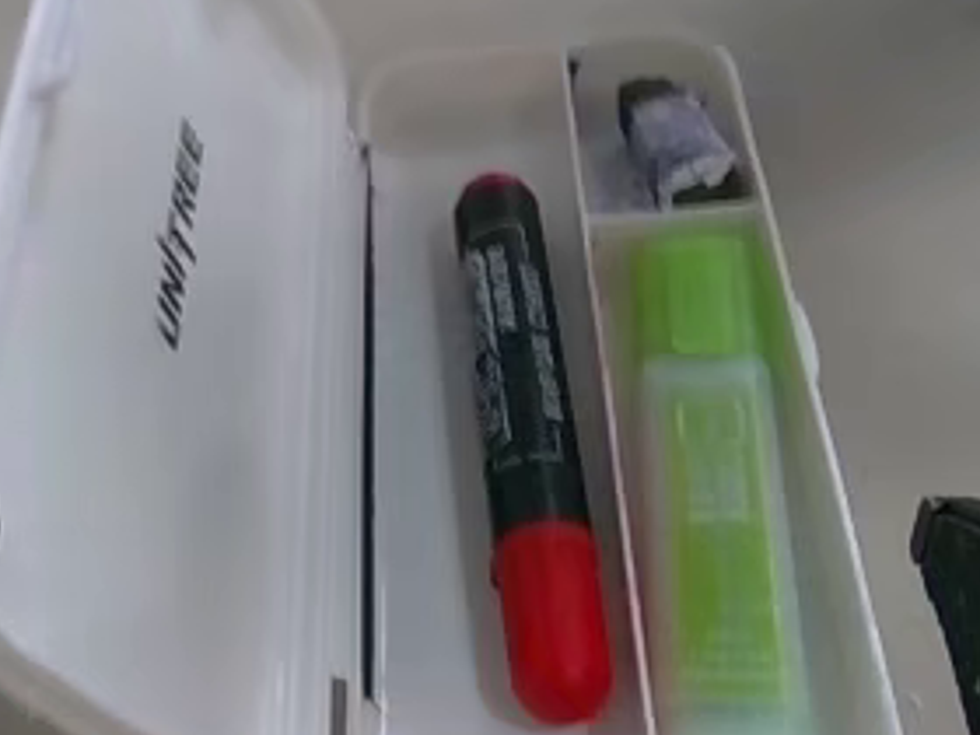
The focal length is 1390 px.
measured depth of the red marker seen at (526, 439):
25.0 centimeters.
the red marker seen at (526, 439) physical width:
1.6 centimeters.
